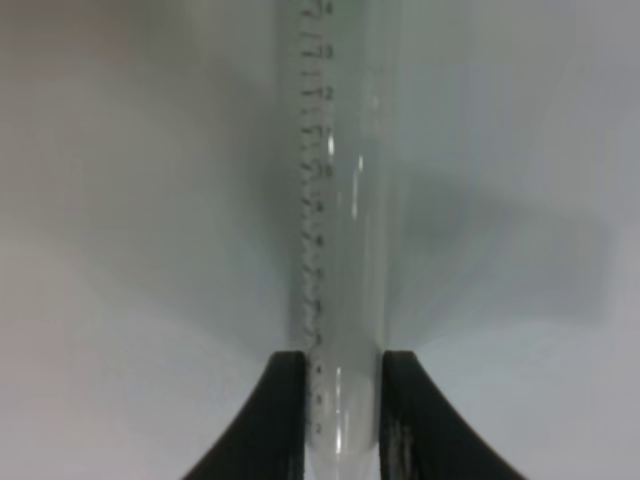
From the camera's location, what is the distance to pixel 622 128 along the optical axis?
61mm

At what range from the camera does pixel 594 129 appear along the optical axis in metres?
0.061

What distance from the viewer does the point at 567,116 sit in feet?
0.200
